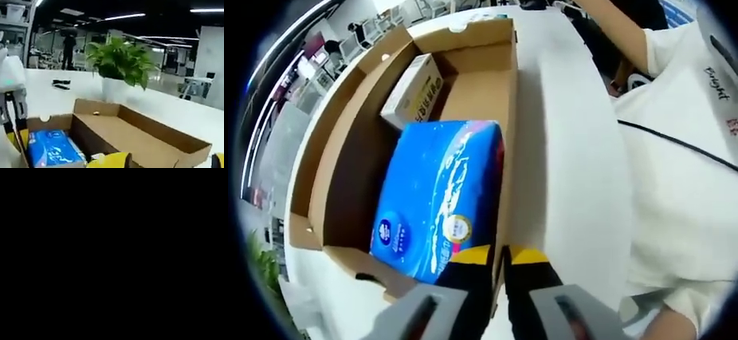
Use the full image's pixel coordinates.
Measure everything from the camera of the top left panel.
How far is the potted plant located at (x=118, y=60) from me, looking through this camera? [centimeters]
Looks like 83.7 centimeters.
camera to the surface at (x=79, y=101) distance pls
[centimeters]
I'd say 44.8 centimeters.
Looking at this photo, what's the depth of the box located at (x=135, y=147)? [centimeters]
Around 31.2 centimeters.
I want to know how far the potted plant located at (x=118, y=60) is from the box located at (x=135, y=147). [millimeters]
approx 574 millimeters
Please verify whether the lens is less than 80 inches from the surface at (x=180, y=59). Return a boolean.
false
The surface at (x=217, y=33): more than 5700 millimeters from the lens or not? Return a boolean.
false
